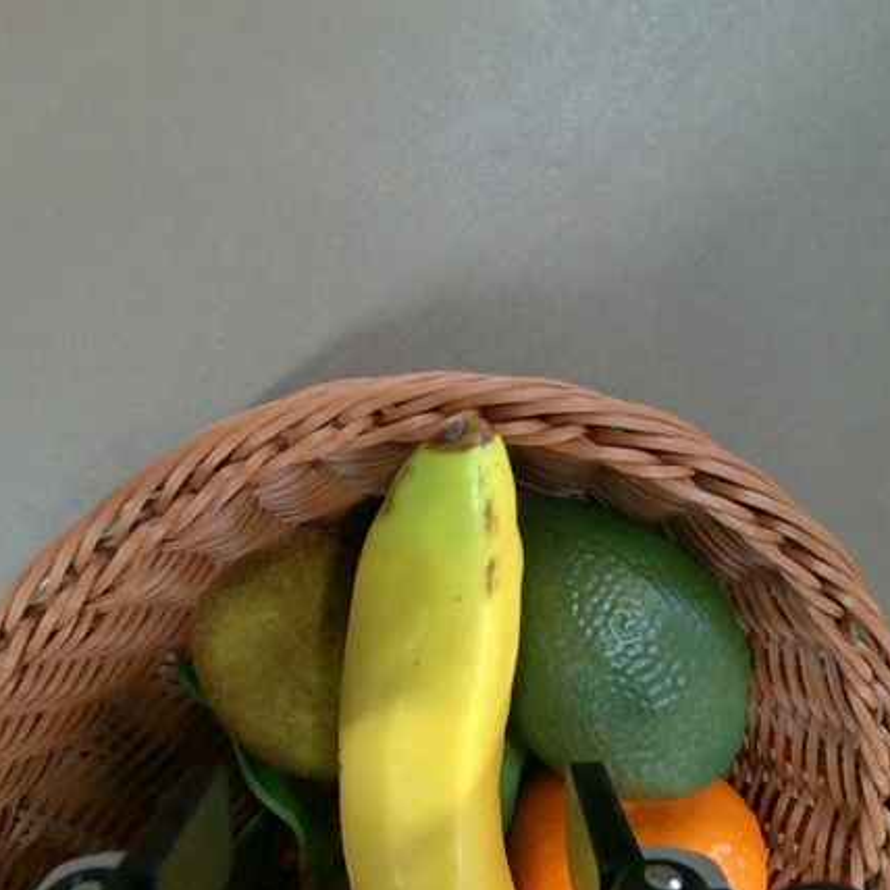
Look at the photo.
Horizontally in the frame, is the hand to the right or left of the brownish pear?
right
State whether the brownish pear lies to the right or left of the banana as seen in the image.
left
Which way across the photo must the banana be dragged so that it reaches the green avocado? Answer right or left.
right
